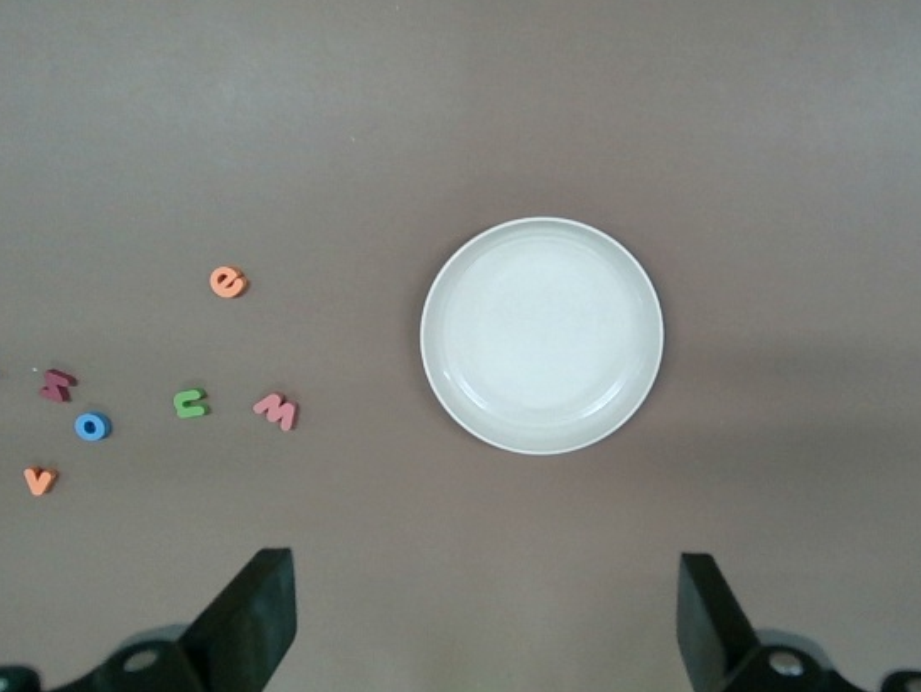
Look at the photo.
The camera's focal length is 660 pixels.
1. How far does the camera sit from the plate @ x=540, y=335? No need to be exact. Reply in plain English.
Looks like 56 cm.
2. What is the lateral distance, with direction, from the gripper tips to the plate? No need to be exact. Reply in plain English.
Roughly 2 cm right for the plate.
